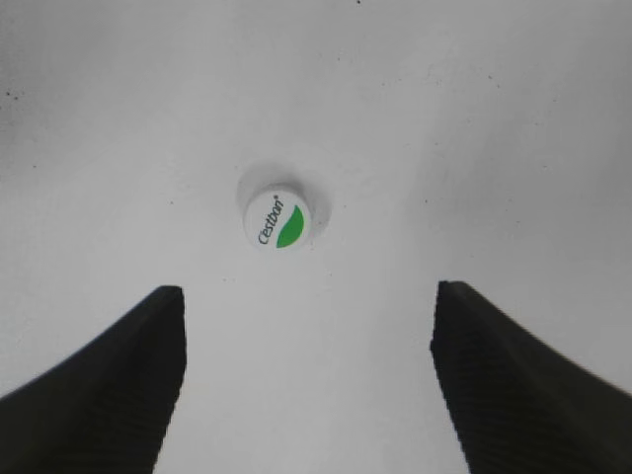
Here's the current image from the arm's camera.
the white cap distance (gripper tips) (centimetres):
9.6
